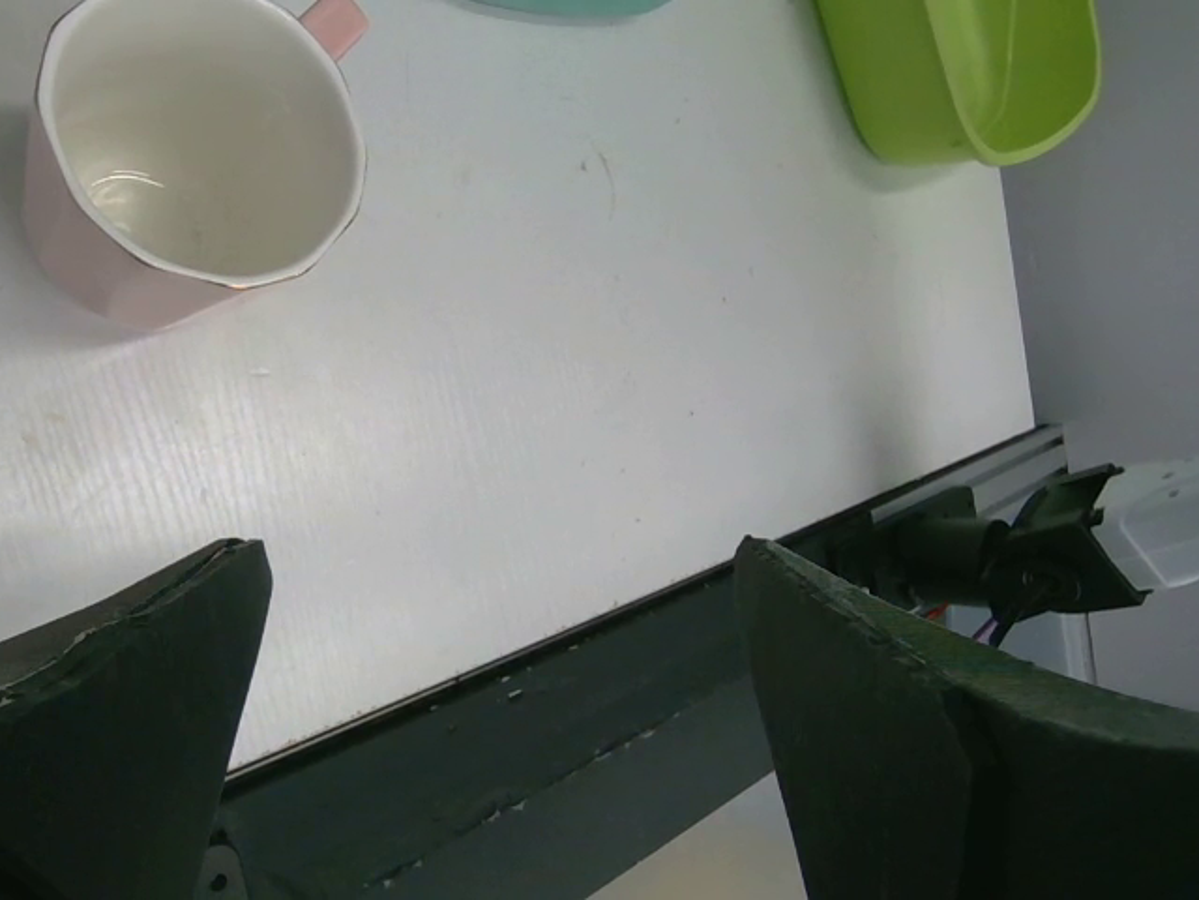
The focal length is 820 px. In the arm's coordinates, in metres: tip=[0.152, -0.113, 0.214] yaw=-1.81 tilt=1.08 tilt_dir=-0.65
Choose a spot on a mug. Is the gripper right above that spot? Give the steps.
Mug: at (193, 154)
Spot straight below the gripper: (194, 535)
Error right in the picture ≈ -0.013 m
Error up in the picture ≈ 0.135 m
Picture right, in the arm's axes = (cos(yaw), sin(yaw)) = (cos(-1.81), sin(-1.81)) = (-0.237, -0.972)
Picture up, in the arm's axes = (-sin(yaw), cos(yaw)) = (0.972, -0.237)
Move = error right · picture right + error up · picture up = -0.013 · (-0.237, -0.972) + 0.135 · (0.972, -0.237) = (0.134, -0.019) m
Target = tip + move = (0.152, -0.113) + (0.134, -0.019) = (0.286, -0.132) m
Distance to move = √(0.134² + (-0.019)²) = 0.135 m
Lined up (within 0.02 m)? 0.135 ≥ 0.02, so no
